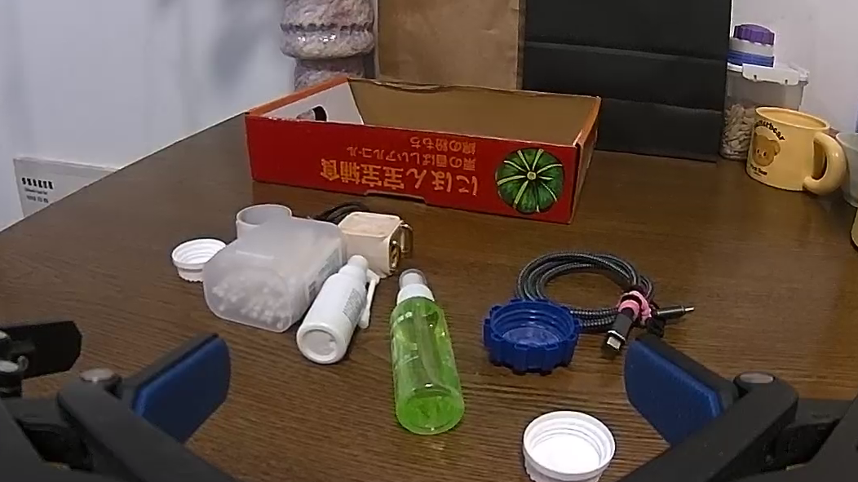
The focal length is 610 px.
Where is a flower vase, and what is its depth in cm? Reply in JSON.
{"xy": [326, 24], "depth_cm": 79.1}
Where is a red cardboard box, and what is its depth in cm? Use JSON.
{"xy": [511, 153], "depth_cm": 51.5}
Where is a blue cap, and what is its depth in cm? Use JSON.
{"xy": [525, 333], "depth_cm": 34.8}
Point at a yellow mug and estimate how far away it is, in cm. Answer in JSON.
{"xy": [788, 142], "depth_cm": 60.1}
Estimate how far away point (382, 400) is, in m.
0.306
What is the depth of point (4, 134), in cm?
123.2
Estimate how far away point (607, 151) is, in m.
0.740
